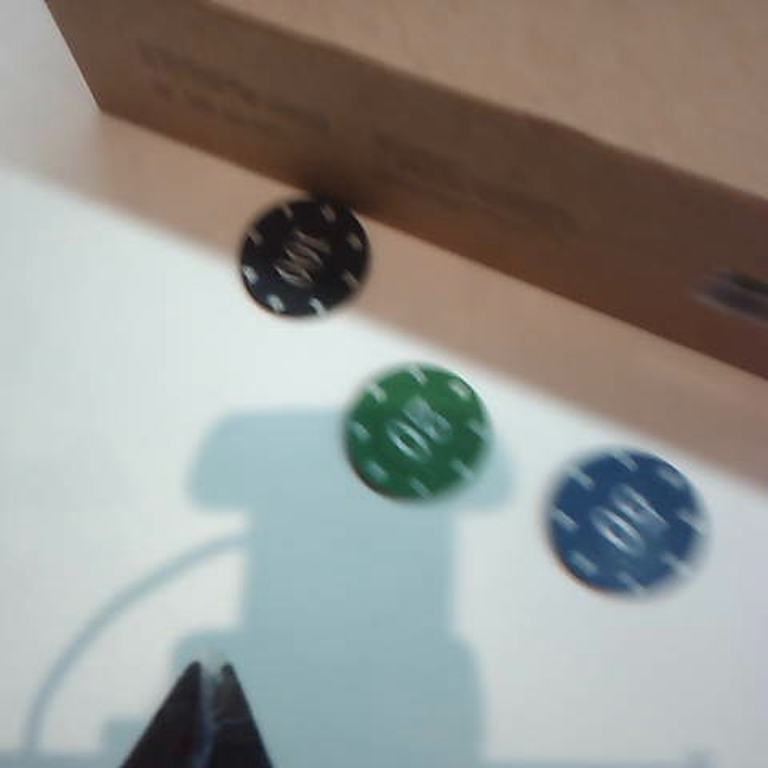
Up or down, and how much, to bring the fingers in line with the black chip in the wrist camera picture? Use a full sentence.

In the gripper's frame, the black chip sits relative to its pointing line, up or down, at 5 mm up.

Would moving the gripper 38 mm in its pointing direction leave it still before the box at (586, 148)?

yes

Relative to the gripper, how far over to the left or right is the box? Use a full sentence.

The side-to-side move that centers the gripper on the box is 68 mm right.

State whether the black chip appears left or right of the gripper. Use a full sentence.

The side of the gripper that the black chip is on is the right.

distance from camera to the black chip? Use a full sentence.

As far as I can tell, the black chip is 211 mm from the camera.

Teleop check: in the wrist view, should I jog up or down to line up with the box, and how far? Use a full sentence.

In the end effector frame, the vertical misalignment between the approach axis and the box is 46 mm up.

